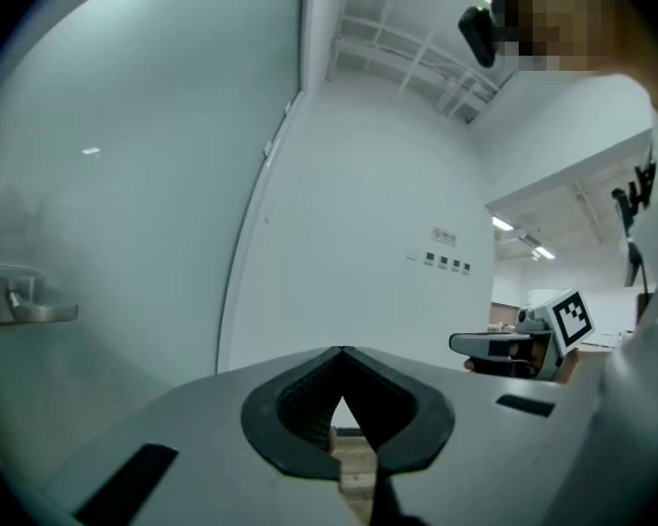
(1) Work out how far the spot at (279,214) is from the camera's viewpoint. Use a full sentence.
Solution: In camera coordinates, the spot at (279,214) has a depth of 105.6 centimetres.
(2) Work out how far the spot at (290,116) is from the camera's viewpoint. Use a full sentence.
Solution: In camera coordinates, the spot at (290,116) has a depth of 90.3 centimetres.
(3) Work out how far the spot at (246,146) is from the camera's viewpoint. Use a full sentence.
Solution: In camera coordinates, the spot at (246,146) has a depth of 64.1 centimetres.
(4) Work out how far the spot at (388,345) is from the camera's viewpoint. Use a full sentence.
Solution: In camera coordinates, the spot at (388,345) has a depth of 105.7 centimetres.
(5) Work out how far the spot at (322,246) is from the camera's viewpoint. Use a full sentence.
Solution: In camera coordinates, the spot at (322,246) has a depth of 107.2 centimetres.
